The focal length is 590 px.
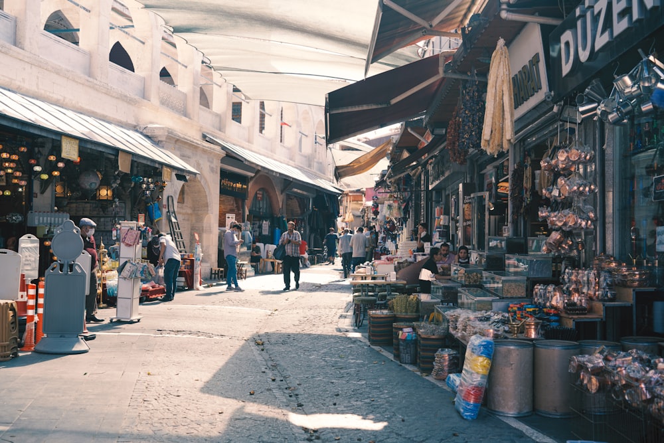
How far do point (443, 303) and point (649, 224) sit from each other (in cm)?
328

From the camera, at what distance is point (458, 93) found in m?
9.82

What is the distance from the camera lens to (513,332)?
5672 mm

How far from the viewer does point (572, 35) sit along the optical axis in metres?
5.47

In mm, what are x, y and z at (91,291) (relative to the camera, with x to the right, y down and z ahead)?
(-3853, 1119, 9469)

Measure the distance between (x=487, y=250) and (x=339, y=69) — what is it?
21.9ft

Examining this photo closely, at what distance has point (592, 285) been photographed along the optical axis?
5.50 m

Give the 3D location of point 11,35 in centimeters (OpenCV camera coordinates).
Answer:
(-656, -381, 1209)

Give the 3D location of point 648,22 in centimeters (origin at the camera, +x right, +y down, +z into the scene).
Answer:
(219, -138, 409)

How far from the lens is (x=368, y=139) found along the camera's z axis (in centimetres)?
3950

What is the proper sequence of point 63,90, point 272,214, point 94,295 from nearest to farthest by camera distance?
1. point 94,295
2. point 63,90
3. point 272,214

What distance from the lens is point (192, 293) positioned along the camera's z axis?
49.9 feet

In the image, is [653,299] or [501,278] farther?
[501,278]

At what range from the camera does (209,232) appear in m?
20.7

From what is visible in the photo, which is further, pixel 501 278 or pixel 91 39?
pixel 91 39

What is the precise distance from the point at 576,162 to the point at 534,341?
75.8 inches

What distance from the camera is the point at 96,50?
48.4 feet

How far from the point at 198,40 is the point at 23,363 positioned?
772 centimetres

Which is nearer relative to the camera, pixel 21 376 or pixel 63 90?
pixel 21 376

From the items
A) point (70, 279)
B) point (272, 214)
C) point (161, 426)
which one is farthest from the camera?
point (272, 214)

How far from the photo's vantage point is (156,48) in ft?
57.5

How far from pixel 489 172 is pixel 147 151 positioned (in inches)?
320

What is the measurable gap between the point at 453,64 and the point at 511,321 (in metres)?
4.16
